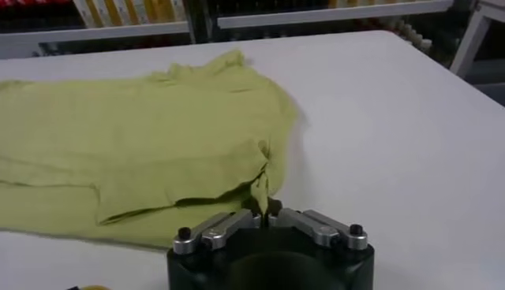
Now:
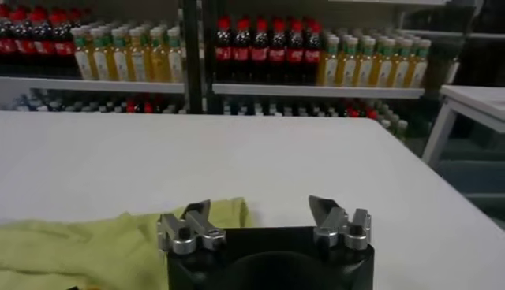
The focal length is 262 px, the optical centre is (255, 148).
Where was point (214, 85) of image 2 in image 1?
[219, 19]
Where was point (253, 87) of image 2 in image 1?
[260, 17]
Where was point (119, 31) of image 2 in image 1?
out of view
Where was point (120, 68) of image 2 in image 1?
[120, 10]
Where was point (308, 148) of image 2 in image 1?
[315, 64]
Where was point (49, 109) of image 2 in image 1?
hidden
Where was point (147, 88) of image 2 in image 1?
[151, 30]
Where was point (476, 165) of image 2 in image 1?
out of view
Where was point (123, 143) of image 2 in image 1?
[130, 76]
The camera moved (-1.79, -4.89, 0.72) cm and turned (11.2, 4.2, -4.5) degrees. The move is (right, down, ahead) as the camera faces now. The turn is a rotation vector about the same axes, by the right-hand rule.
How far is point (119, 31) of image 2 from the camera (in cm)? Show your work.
Match in image 1: out of view, so can't triangulate
Depth ≈ 99.0 cm
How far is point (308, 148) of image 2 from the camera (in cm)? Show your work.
Match in image 1: (315, 64)
Lens distortion: small
With the camera's turn undone = (315, 64) rotated by (-11.2, -4.2, 4.5) degrees = (297, 122)
Disparity in y = 122 − 148 = -26 px
Pixels from centre = 122 − 148 = -26 px
Depth = (focal length × move down − pixels from centre × move ahead) / disparity = (262 × (-4.89) − (-26) × 0.72) / (-26) = (-1281.18 − (-18.72)) / (-26) = -1262.46 / (-26) = 48.6 cm
